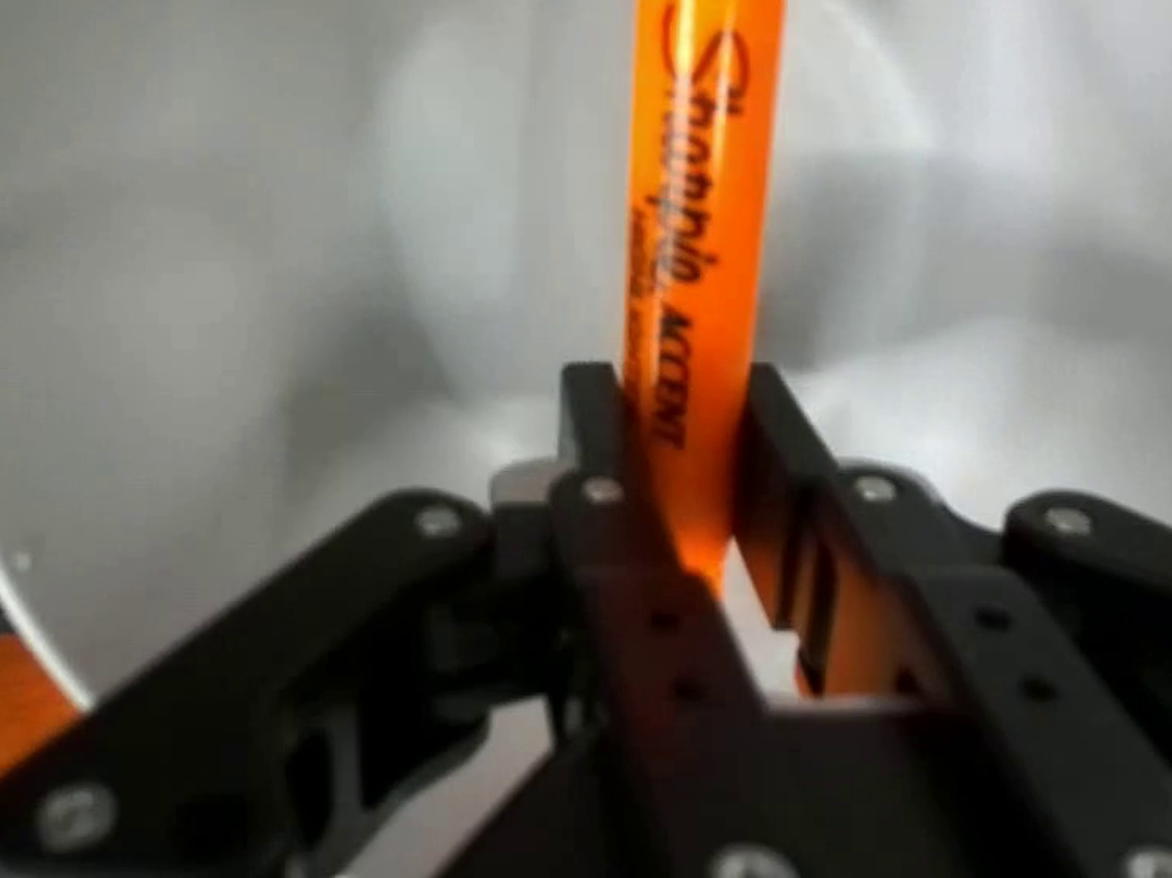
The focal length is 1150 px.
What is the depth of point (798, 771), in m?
0.078
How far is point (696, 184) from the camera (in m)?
0.137
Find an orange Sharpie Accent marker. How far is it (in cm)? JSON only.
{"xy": [708, 200], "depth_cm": 13.8}
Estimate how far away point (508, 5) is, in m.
0.175
